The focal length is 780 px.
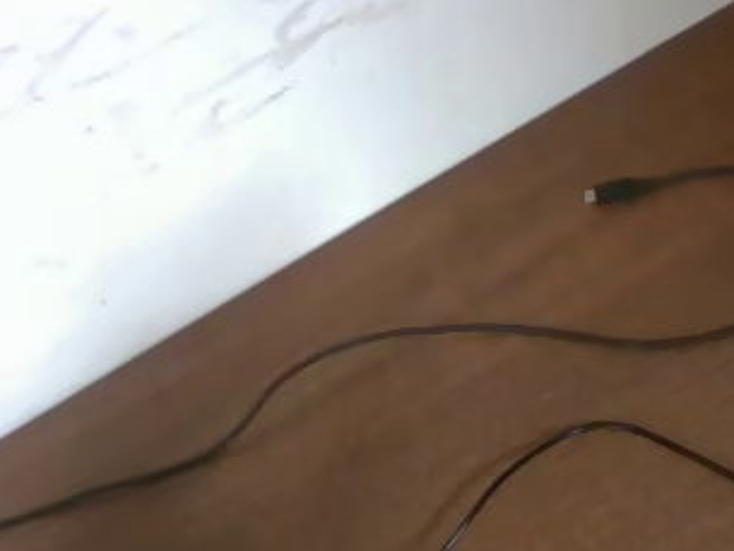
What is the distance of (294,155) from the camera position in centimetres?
48.3

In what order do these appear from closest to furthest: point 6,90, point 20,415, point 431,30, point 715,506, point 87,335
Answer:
point 715,506 → point 6,90 → point 431,30 → point 87,335 → point 20,415

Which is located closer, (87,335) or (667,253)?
(667,253)

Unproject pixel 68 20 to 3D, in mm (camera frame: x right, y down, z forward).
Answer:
(-132, -115, 394)

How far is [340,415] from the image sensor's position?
461 mm

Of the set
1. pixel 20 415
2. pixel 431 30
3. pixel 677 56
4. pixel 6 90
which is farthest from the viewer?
pixel 20 415

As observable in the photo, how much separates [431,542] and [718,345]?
18.0cm

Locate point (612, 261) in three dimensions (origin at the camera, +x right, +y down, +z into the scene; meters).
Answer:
(0.140, -0.009, 0.429)

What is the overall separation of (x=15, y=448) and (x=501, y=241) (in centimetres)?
35.8

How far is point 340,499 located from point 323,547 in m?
0.027

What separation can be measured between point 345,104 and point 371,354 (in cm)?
14.6

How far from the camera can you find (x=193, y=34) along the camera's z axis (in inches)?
16.26

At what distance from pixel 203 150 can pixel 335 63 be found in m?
0.088

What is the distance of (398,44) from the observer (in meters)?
0.447

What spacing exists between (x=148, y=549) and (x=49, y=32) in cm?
28.3

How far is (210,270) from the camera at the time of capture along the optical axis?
1.740 feet

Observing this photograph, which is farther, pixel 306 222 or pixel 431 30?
pixel 306 222

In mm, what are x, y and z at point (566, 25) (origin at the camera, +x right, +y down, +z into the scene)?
(121, -151, 467)

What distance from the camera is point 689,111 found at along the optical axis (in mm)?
458

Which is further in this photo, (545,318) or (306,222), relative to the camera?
(306,222)

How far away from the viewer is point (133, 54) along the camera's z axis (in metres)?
0.412

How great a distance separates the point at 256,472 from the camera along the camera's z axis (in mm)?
468

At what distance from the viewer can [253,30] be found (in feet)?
1.374
